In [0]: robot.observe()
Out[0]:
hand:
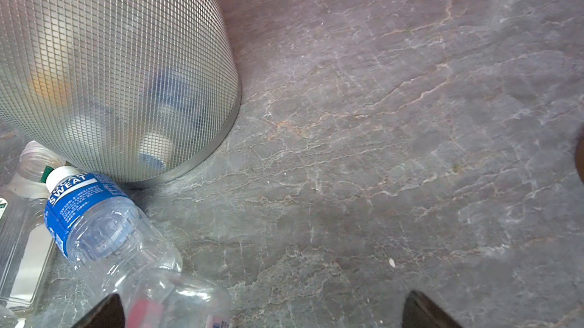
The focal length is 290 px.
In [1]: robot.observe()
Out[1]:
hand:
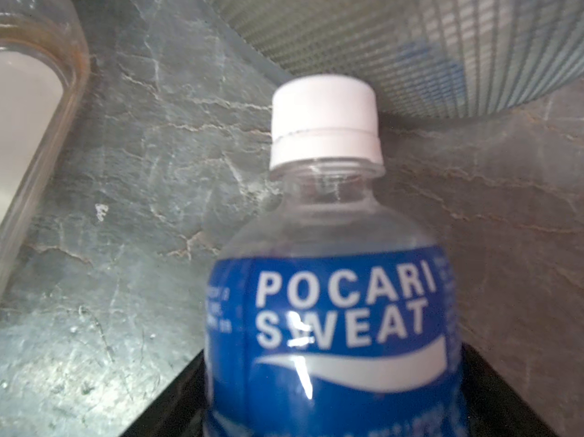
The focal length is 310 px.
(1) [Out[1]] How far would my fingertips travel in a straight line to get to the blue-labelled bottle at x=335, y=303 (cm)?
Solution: 4
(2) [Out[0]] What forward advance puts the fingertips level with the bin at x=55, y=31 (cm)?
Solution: 11
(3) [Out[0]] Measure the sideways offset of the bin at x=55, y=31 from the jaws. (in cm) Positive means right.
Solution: -12
